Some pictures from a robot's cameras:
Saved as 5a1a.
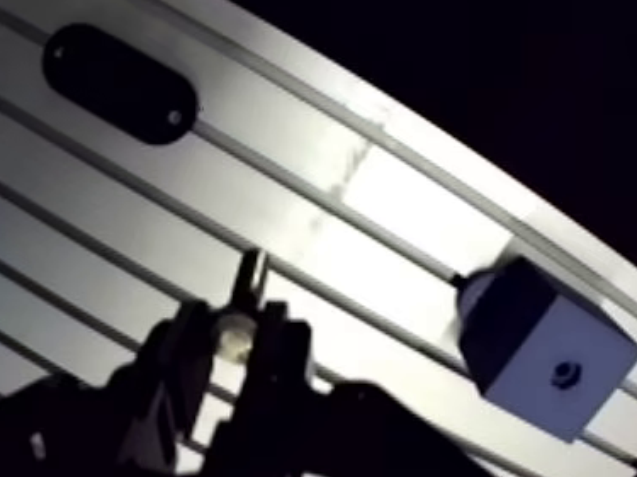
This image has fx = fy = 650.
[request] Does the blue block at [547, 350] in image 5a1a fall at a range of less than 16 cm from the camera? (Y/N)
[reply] N
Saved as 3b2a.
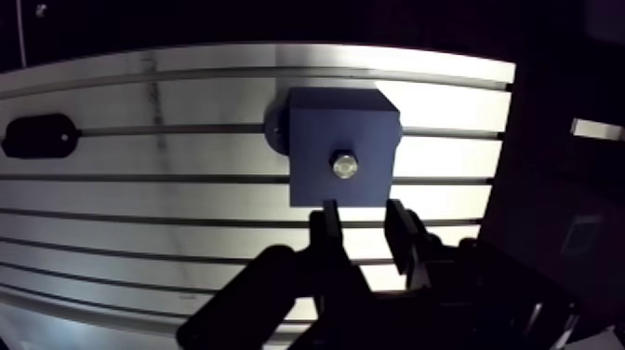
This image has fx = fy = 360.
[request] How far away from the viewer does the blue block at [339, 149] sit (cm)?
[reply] 24.2
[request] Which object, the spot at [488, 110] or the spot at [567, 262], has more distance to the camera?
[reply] spot at [567, 262]
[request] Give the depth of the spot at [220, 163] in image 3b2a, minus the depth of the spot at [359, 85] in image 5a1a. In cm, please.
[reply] -5.0
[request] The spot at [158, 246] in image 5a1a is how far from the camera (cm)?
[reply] 40.1
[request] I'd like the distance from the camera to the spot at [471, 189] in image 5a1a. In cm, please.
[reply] 39.7
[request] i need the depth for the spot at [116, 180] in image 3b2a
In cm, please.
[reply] 33.4
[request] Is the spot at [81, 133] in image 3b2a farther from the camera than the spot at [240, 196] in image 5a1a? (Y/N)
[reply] N
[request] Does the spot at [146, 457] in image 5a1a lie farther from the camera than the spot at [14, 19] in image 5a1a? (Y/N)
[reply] N
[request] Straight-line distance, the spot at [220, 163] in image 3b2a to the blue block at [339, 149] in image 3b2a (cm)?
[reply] 12.9
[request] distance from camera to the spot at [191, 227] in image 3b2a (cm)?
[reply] 35.7
